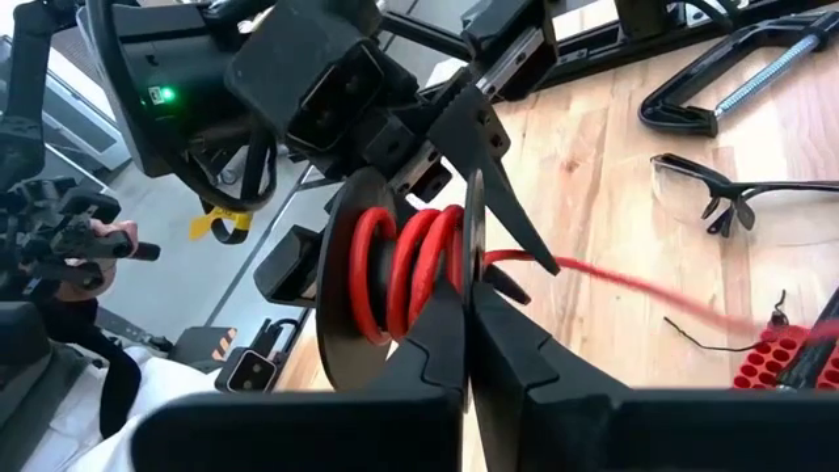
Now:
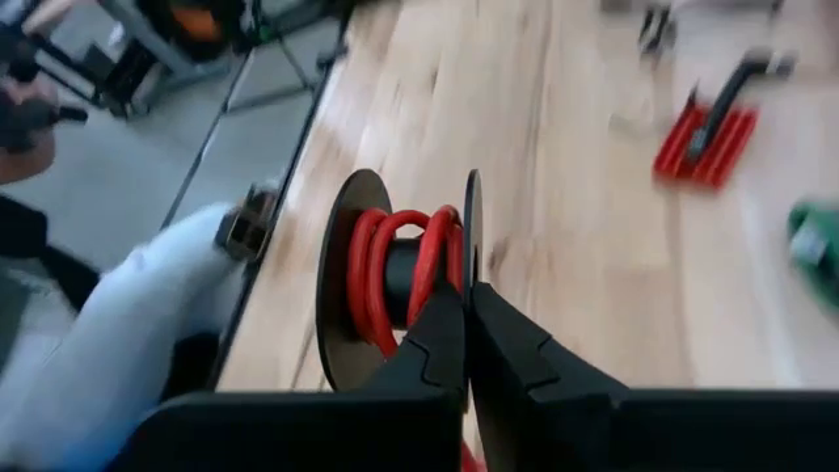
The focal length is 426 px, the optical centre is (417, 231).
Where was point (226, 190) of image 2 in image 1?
hidden
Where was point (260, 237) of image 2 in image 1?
[267, 376]
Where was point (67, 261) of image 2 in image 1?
[111, 346]
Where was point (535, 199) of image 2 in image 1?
hidden
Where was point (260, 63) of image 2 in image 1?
hidden
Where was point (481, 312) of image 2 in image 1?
on the gripper
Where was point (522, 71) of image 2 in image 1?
[563, 228]
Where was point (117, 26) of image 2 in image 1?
hidden
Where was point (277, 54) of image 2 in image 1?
hidden
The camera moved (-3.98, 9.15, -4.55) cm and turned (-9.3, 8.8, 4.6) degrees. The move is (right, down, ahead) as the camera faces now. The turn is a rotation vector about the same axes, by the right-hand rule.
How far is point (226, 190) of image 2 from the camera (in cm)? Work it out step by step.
Match in image 1: hidden, so can't triangulate
Depth ≈ 210.5 cm
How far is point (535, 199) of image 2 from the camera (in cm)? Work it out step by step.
Match in image 1: hidden, so can't triangulate
Depth ≈ 35.8 cm
